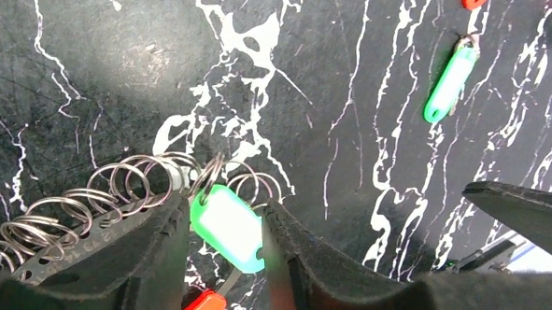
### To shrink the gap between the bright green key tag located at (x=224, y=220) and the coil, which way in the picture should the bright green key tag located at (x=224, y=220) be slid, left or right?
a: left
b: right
a: left

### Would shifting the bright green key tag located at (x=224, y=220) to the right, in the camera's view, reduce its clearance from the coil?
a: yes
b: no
b: no

